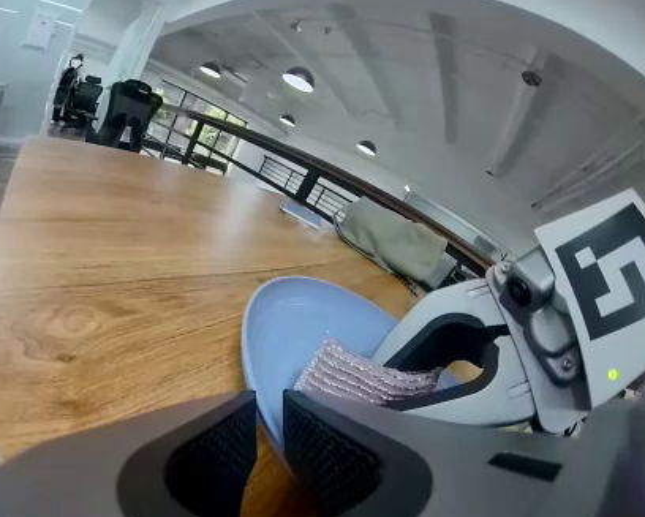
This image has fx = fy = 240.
Query: The plate at (294, 320) to the surface at (354, 97), how far?
[1] 51.17 m
[2] 6.56 m
[3] 13.01 m
[4] 25.80 m
Result: 2
Query: The surface at (242, 302) to the surface at (299, 132), how far?
[1] 3.18 m
[2] 4.84 m
[3] 7.38 m
Result: 3
Query: The surface at (182, 78) to the surface at (345, 353), how far?
[1] 15.53 m
[2] 22.79 m
[3] 7.22 m
[4] 10.59 m
Result: 3
Query: The surface at (429, 116) to the surface at (57, 255), how far?
[1] 11.97 m
[2] 6.21 m
[3] 3.22 m
[4] 23.07 m
Result: 2
Query: For this image, is the camera closer to the plate at (294, 320) or not, when compared with the surface at (429, 116)?
[1] Yes
[2] No
Result: 1
